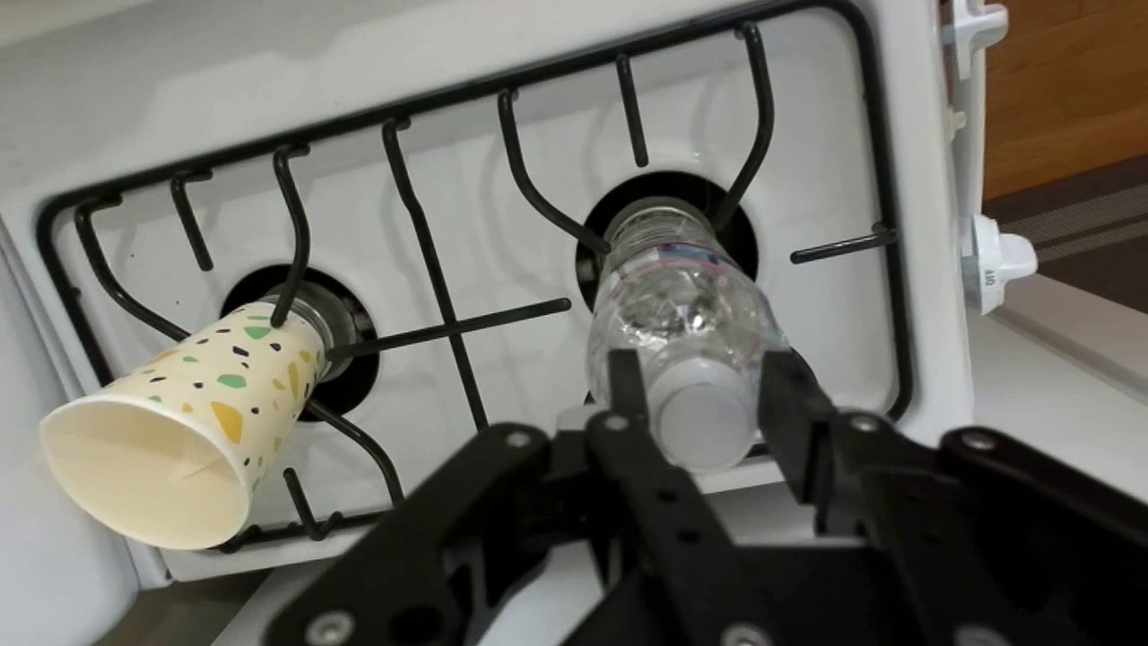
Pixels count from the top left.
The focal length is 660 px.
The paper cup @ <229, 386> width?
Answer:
approx. 0.083 m
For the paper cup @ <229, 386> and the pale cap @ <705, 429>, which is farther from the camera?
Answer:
the paper cup
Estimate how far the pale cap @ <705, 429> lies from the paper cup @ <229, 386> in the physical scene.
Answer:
approx. 0.228 m
